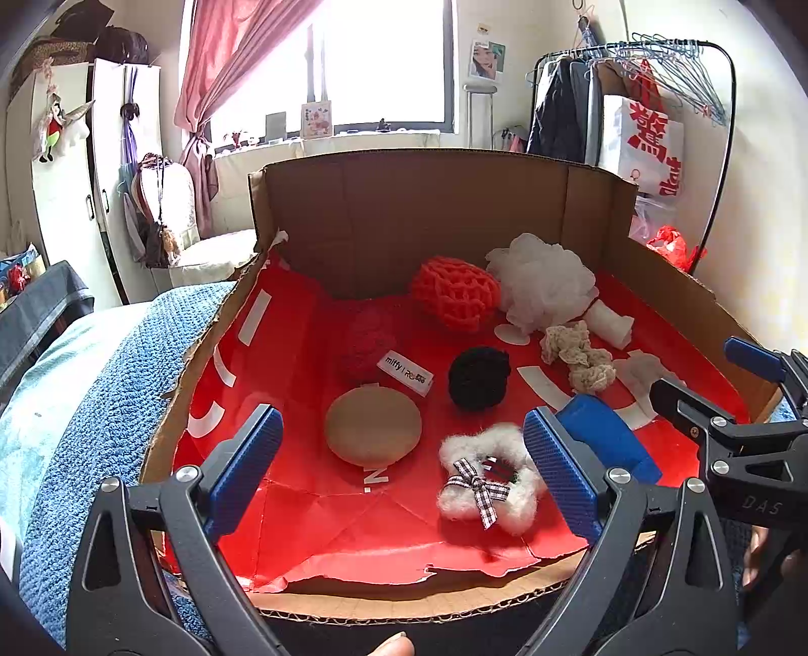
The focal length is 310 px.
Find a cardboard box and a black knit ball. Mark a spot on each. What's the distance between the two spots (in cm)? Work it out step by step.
Cardboard box: pixel (435, 212), depth ≈ 25.7 cm
Black knit ball: pixel (478, 377), depth ≈ 16.6 cm
Difference in the image plane ≈ 12.6 cm
Depth difference = 25.7 − 16.6 = 9.1 cm
Distance = √(difference in the image plane² + depth difference²) = √(12.6² + 9.1²) = 15.5 cm
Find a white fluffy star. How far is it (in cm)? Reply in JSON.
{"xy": [488, 472], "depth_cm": 13.0}
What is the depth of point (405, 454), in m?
0.151
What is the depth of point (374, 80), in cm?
142.2
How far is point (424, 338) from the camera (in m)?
0.238
